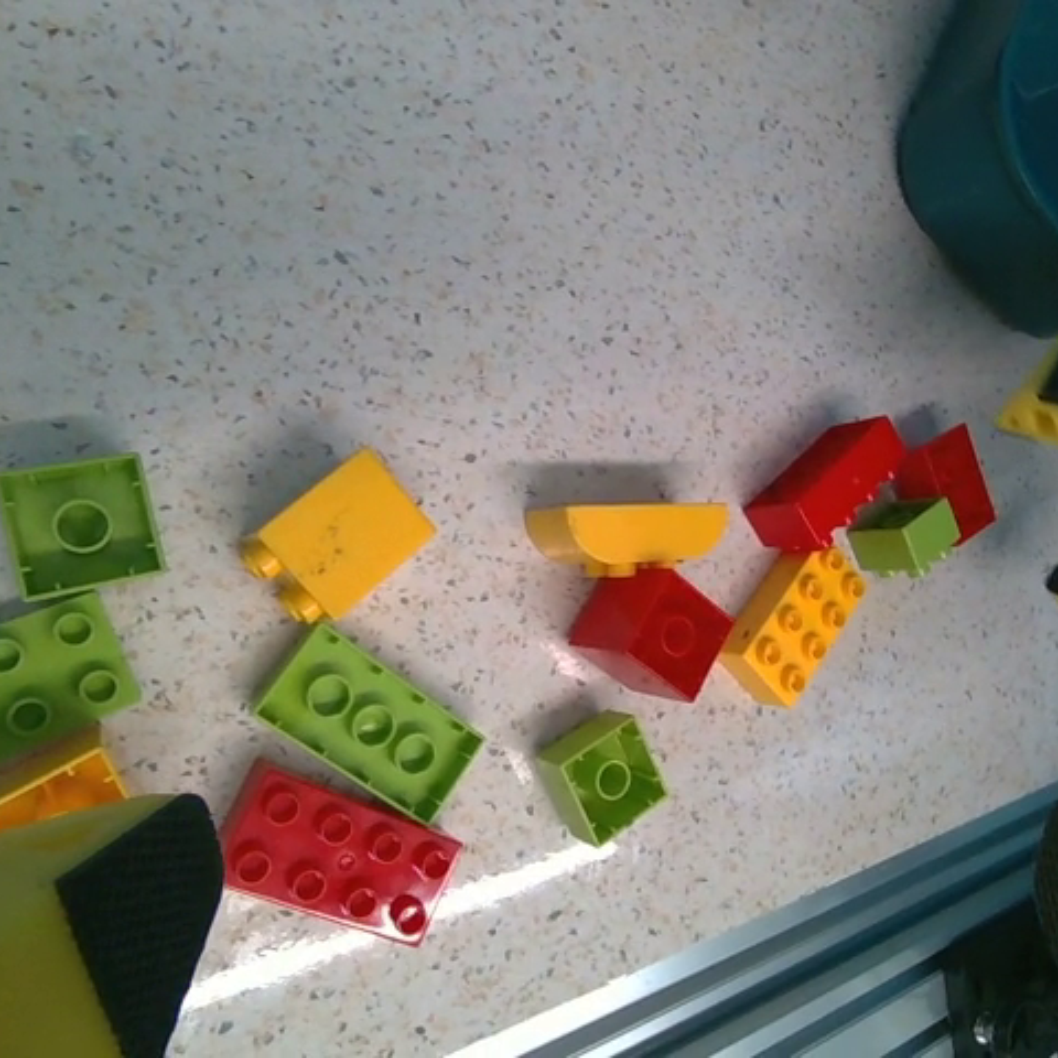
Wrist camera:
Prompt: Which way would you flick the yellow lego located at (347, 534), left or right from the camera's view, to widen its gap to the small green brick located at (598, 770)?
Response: left

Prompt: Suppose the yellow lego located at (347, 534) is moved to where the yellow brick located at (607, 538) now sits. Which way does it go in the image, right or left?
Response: right

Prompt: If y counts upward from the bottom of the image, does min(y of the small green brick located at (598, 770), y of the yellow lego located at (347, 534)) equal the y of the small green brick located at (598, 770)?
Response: yes

